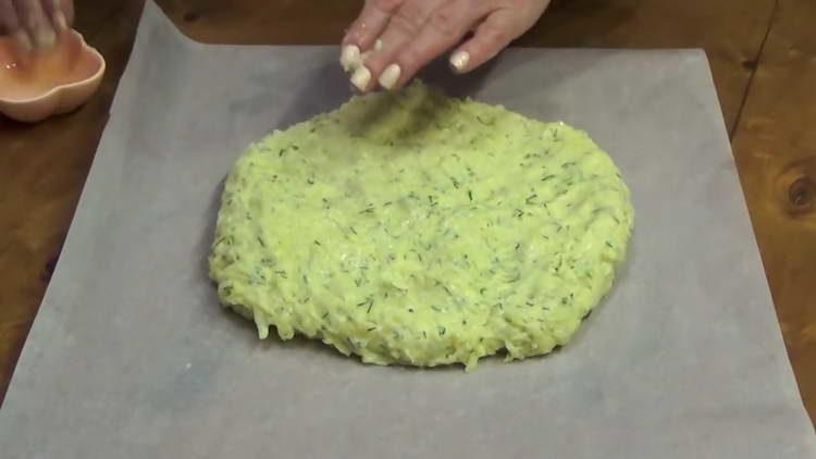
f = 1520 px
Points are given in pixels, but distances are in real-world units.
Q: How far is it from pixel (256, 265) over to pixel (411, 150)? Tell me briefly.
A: 13.0 cm
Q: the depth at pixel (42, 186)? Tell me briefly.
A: Approximately 92.0 cm.
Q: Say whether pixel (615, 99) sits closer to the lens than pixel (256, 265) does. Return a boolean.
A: False
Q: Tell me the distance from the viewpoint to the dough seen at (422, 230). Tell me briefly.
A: Approximately 86.3 cm.
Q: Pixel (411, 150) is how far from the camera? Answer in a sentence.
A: The depth is 91.3 cm.
